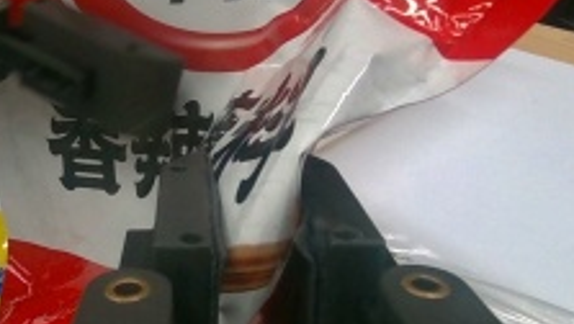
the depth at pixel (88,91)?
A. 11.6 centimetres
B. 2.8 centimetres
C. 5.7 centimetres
A.
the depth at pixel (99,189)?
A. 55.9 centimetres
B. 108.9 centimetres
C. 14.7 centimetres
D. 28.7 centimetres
C.
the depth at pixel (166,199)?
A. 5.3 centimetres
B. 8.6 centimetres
B.
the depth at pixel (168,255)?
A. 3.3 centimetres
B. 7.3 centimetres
B.
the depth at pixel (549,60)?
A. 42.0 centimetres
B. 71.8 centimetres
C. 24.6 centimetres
A.
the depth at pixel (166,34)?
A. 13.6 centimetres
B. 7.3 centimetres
A.
